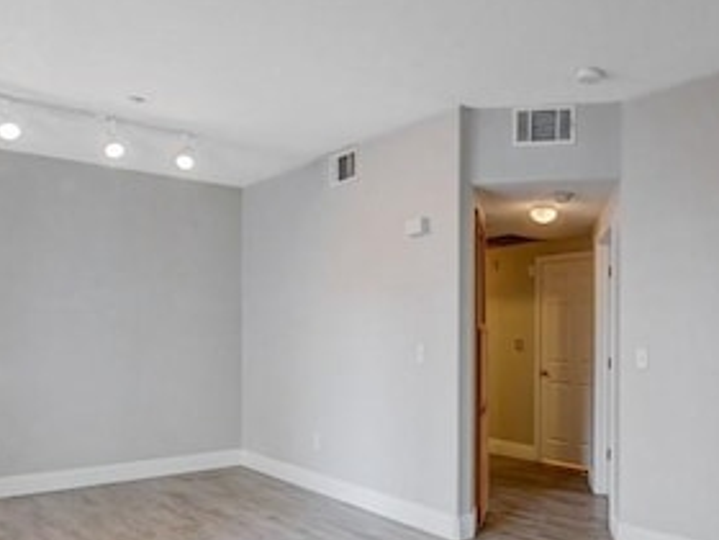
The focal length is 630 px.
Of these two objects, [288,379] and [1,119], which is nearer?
[1,119]

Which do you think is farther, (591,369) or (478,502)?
(591,369)

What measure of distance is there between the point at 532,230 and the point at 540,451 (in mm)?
2521

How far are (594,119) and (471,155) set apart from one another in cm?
84

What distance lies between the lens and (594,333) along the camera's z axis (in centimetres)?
564

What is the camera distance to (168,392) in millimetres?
6629

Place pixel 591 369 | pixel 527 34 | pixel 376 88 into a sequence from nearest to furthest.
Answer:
pixel 527 34, pixel 376 88, pixel 591 369

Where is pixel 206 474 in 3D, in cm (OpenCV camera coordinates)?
(-137, 200, 647)

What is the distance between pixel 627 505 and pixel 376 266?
2.55m

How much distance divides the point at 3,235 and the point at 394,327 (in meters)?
3.43

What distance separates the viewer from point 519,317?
6985 mm

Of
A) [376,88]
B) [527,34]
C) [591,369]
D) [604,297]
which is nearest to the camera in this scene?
[527,34]

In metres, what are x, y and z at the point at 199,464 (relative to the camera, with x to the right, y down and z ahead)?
(-1.48, 1.95, 6.65)

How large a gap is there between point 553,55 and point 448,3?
706 millimetres

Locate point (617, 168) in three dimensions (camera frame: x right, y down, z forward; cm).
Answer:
(164, -65, 380)

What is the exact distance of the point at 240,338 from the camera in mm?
7023

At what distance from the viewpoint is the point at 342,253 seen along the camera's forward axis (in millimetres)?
5404

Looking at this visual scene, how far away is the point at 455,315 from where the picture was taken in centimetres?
410

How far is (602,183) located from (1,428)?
5.19m

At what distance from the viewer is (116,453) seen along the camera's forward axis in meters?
6.34

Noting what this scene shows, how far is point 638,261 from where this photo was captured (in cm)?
359

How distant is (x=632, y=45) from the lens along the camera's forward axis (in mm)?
3086

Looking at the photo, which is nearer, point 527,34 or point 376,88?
point 527,34
